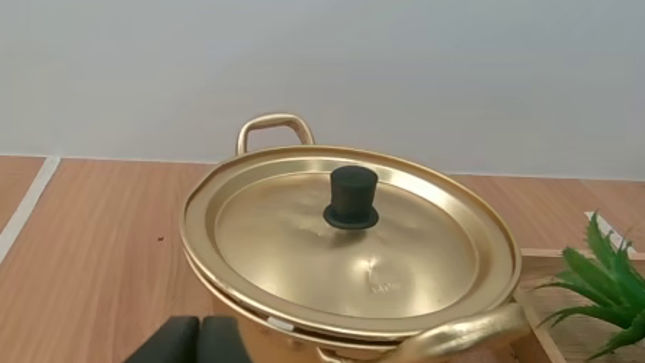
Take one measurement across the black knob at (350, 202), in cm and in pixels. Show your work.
Real size ≈ 3.2 cm
Edges: (350, 166), (350, 230)
Size in pixels = 230 - 166 = 64 px
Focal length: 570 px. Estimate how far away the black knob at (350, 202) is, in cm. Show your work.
Distance from the camera = focal length * real size / size in pixels = 570 * 3.2 / 64 = 28.5 cm
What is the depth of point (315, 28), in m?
0.437
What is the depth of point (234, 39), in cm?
44.0
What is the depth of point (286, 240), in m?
0.275
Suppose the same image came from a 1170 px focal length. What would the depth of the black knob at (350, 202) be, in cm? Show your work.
Distance from the camera = focal length * real size / size in pixels = 1170 * 3.2 / 64 = 58.5 cm
